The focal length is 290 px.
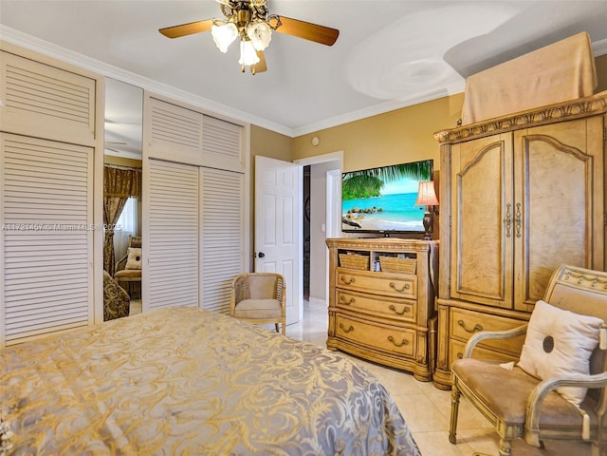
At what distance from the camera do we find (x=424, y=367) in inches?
99.3

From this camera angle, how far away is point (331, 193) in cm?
496

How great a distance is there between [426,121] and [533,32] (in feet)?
3.46

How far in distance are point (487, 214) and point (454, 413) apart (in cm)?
136

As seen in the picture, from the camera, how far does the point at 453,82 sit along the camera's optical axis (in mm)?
2730

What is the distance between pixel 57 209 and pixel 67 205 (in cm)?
7

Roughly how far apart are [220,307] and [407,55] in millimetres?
3102

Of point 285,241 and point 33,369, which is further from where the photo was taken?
point 285,241

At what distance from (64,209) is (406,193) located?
121 inches

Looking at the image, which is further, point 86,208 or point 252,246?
point 252,246

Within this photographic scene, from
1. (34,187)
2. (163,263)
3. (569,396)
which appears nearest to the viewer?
(569,396)

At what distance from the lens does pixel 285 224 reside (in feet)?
13.2

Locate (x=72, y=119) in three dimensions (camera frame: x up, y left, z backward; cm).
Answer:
(89, 189, -241)

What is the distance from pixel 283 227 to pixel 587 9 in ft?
10.7

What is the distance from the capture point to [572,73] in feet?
6.42

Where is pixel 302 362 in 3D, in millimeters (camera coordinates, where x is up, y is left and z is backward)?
(-572, 6, -1252)

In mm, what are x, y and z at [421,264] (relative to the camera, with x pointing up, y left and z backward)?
(-316, -1021, -2537)

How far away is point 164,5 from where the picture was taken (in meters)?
1.84

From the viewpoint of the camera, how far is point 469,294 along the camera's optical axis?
2.25 metres

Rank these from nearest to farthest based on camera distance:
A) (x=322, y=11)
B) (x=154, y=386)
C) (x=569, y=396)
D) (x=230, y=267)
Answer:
1. (x=154, y=386)
2. (x=569, y=396)
3. (x=322, y=11)
4. (x=230, y=267)

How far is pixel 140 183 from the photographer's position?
2.80 m

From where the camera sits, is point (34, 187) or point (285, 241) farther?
point (285, 241)

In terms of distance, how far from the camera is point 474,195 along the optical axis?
7.34 ft
